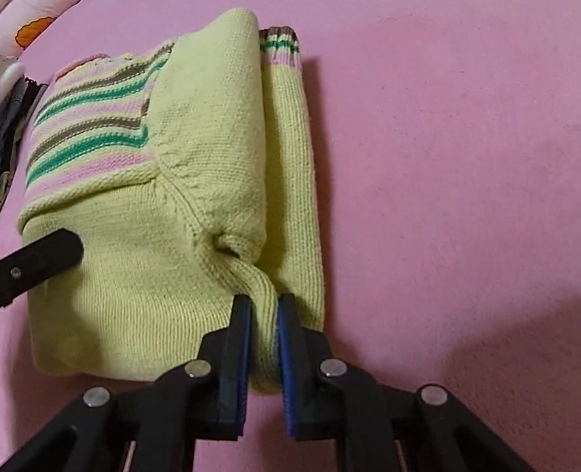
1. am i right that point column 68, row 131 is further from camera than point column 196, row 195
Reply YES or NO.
YES
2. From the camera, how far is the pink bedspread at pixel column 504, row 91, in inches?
4.5in
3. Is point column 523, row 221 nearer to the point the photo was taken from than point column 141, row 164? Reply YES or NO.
YES
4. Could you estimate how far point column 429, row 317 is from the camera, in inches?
3.8in
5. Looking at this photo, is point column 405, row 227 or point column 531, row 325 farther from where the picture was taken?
point column 405, row 227
